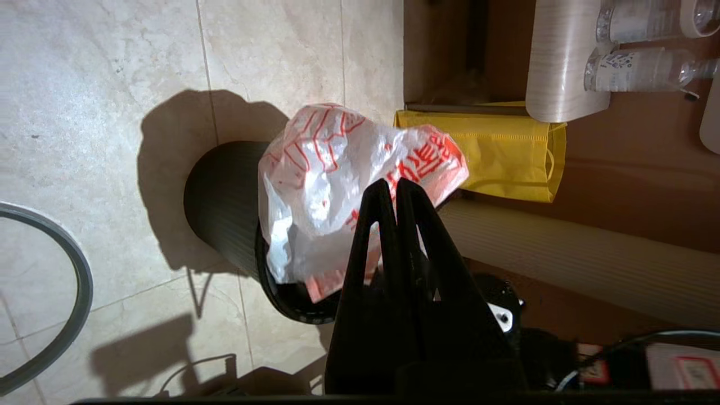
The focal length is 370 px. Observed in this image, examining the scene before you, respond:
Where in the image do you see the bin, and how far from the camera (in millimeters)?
(225,208), 486 millimeters

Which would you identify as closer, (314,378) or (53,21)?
(53,21)

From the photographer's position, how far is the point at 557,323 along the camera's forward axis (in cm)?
109.3

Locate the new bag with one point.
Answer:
(338, 175)

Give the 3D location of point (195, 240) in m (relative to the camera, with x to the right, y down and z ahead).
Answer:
(-0.278, 0.057, 0.620)

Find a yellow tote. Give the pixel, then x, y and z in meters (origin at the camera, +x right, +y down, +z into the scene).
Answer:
[506, 160], at (0.312, -0.099, 0.768)

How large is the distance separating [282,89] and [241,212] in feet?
1.077

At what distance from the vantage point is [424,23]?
932 millimetres

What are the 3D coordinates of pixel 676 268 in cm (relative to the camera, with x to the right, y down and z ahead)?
(61.7, 11.9, 69.8)

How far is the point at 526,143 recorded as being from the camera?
2.363ft

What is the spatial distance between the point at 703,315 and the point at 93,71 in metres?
1.074

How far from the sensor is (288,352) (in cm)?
83.2

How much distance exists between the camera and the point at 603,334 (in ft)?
3.289

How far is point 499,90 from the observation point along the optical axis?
3.641 feet

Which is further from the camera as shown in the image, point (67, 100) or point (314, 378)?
point (314, 378)

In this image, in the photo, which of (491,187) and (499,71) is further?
(499,71)

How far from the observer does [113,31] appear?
1.573 ft

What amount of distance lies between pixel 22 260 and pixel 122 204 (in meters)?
0.127

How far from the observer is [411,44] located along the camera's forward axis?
915mm

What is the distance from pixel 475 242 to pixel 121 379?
739mm
